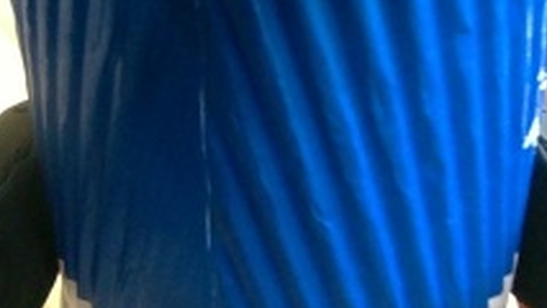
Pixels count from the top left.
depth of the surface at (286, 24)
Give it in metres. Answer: around 0.046 m
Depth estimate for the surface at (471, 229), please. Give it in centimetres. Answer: around 6.4 cm
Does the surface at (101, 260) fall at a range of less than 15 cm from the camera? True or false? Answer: true
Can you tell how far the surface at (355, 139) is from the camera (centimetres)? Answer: around 5.3 cm
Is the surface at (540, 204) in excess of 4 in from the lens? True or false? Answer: false
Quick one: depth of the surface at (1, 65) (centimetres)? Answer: around 17.4 cm
